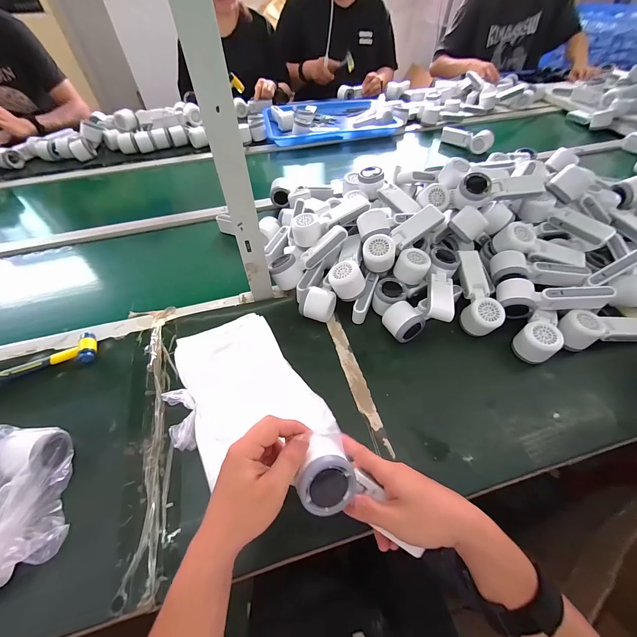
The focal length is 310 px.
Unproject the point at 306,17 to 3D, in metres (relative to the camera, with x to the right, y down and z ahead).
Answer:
(-0.054, -1.351, 1.375)

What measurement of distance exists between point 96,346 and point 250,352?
300 mm

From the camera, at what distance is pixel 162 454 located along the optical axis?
0.44 metres

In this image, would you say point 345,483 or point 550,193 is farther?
point 550,193

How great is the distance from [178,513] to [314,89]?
1775 mm

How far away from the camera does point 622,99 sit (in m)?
1.07

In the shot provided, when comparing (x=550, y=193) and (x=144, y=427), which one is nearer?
(x=144, y=427)

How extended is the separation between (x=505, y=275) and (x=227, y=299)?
0.53 metres

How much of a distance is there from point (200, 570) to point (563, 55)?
2.27 metres

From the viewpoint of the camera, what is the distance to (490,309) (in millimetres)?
528

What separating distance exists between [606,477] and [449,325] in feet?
3.12

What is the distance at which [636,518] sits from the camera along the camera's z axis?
52.3 cm

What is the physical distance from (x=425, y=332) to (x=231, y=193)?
400 millimetres

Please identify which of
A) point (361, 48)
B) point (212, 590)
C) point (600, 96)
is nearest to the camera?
point (212, 590)

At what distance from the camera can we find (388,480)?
12.32 inches

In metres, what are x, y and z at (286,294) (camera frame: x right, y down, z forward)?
(-0.065, -0.049, 0.623)

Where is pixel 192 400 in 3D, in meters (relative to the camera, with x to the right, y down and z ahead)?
(-0.179, 0.117, 0.436)

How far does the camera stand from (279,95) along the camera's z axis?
51.81 inches

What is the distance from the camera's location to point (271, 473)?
0.912 feet

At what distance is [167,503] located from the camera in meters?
0.40

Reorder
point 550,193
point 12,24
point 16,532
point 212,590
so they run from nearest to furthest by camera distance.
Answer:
point 212,590
point 16,532
point 550,193
point 12,24

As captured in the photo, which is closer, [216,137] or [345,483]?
[345,483]

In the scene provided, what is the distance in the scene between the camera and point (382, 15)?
4.530ft
